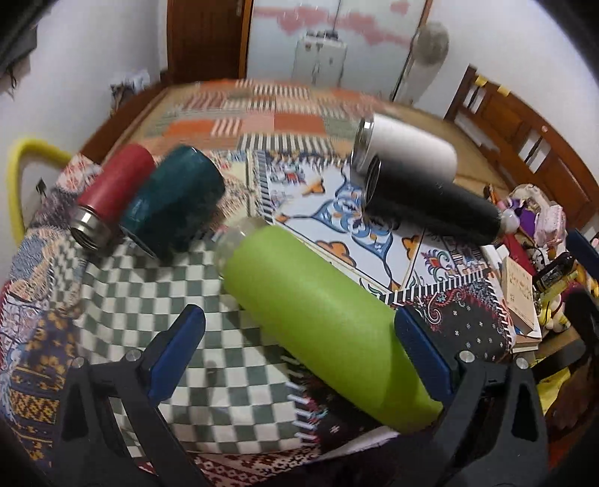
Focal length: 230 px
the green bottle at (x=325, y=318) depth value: 115 millimeters
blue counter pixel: not in view
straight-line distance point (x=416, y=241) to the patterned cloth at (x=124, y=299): 305 millimeters
